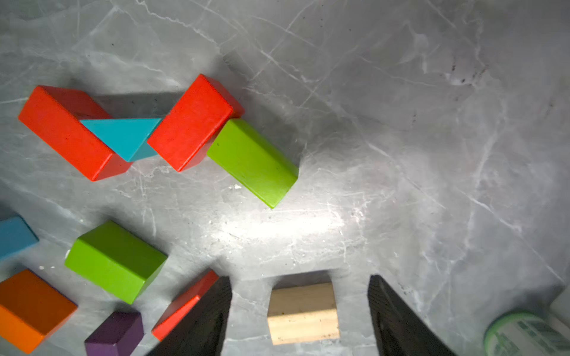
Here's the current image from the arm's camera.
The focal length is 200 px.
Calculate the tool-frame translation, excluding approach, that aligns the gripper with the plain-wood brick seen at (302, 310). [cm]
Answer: right: 1 centimeter; down: 9 centimeters
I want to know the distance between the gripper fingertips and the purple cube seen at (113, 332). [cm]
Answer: 21 centimeters
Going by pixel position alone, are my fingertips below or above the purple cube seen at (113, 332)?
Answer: above
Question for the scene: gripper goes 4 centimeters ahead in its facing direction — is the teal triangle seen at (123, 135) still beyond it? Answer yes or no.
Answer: yes
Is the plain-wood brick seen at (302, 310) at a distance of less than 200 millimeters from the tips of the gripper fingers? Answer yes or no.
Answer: yes
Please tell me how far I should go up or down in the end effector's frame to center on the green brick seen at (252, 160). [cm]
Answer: up: 3 centimeters
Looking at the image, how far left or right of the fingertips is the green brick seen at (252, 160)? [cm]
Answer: left: 3 centimeters
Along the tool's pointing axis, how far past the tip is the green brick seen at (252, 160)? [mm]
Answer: 65 millimeters
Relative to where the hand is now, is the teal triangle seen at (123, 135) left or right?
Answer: left
